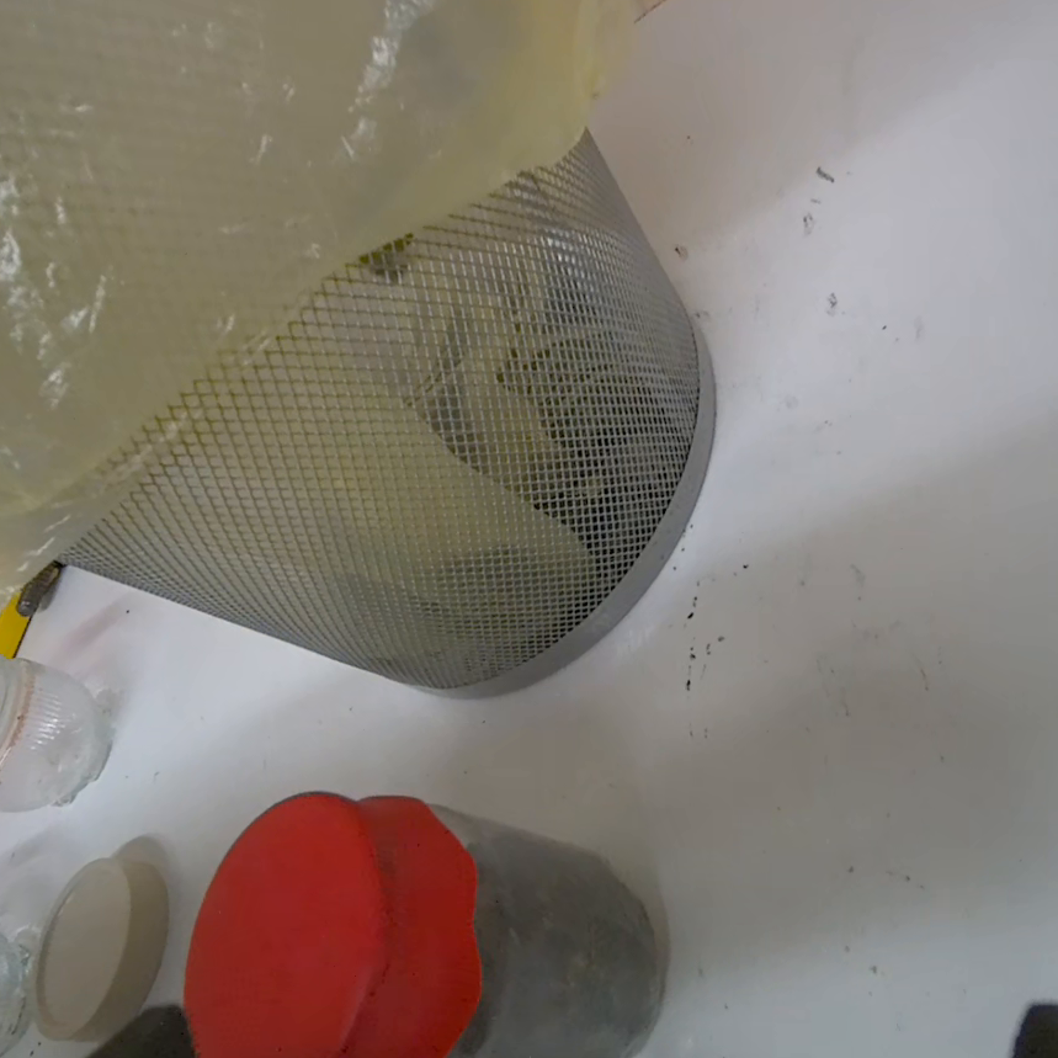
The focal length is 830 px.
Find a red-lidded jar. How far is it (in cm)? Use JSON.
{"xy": [416, 963], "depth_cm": 18.1}
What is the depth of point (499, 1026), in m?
0.197
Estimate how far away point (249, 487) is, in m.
0.213
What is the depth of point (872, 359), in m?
0.309
